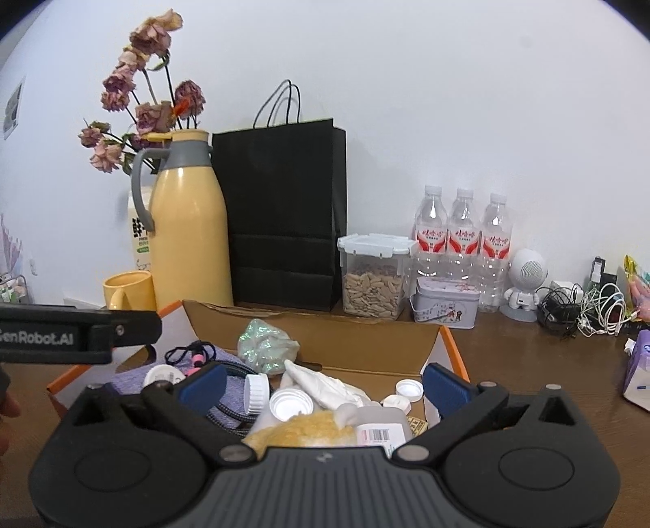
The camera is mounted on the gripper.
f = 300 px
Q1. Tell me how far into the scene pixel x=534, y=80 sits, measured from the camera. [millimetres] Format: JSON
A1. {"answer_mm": 386}

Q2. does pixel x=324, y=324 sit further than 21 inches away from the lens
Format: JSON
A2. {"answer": false}

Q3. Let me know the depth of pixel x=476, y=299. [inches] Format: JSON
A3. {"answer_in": 17.5}

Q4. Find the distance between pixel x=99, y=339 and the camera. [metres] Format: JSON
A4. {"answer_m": 0.104}

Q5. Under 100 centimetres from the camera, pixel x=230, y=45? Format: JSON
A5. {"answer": true}

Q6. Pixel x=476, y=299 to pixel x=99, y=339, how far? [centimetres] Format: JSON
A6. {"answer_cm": 48.3}

